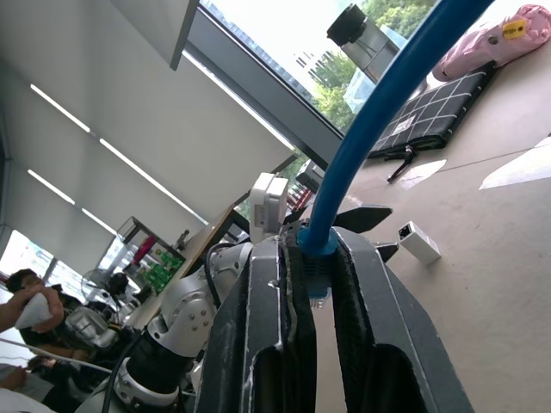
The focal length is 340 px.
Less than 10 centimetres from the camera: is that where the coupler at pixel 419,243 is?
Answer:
Nope
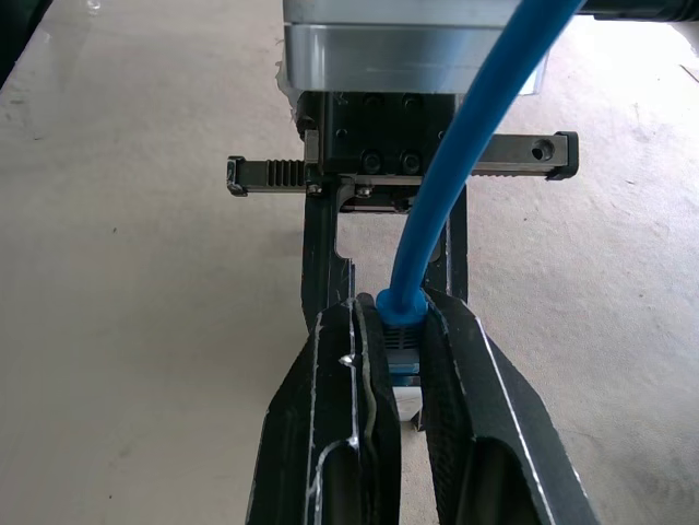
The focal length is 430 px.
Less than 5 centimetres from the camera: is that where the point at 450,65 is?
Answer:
Nope
